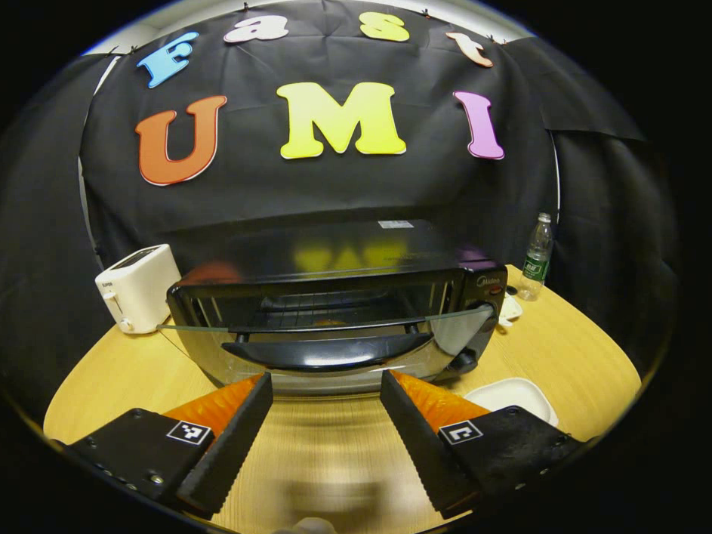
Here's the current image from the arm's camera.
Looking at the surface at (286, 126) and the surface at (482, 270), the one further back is the surface at (286, 126).
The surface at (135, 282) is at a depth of 0.287 m.
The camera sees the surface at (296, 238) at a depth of 0.288 m.
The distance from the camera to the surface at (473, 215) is 0.635 m.
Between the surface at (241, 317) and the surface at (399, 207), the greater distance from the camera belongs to the surface at (399, 207).
